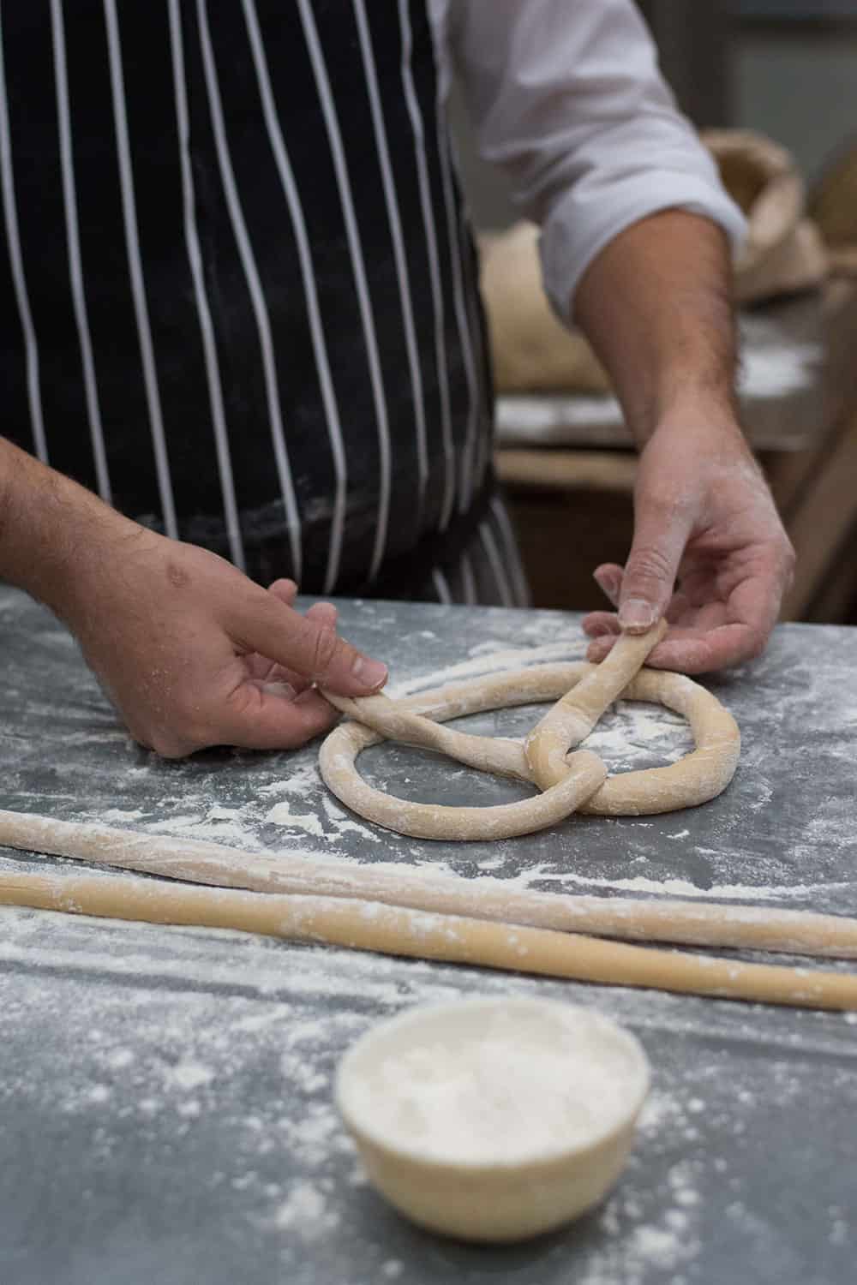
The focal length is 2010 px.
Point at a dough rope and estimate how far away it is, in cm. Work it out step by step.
Position in the image: (538, 745)
Opposite edges: (319, 765), (735, 730)
Size in the image = √((735 − 319)² + (765 − 730)²) = 417 px
Real size ≈ 22.0 cm
Depth = focal length × real size / size in the image = 2010 × 22.0 / 417 = 106.0 cm
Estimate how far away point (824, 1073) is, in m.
0.823
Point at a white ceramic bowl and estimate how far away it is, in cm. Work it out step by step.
Position in the image: (494, 1112)
Opposite edges: (344, 1117), (641, 1104)
Size in the image = √((641 − 344)² + (1117 − 1104)²) = 297 px
Real size ≈ 11.1 cm
Depth = focal length × real size / size in the image = 2010 × 11.1 / 297 = 75.1 cm
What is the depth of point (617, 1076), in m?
0.758
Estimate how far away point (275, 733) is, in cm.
106.6
